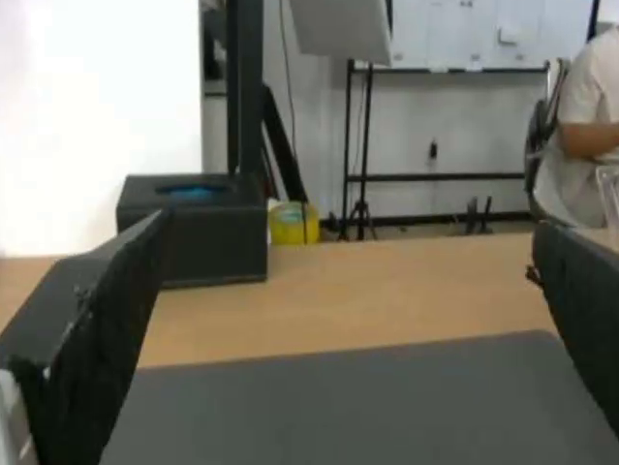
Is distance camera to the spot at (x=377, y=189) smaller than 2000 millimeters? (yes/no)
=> No.
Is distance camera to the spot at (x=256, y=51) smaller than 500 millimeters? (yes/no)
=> No.
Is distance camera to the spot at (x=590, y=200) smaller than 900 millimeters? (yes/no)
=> No.
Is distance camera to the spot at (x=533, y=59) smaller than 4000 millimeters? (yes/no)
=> Yes.
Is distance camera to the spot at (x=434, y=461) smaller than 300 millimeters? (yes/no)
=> No.
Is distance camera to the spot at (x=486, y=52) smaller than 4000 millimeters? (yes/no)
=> Yes.
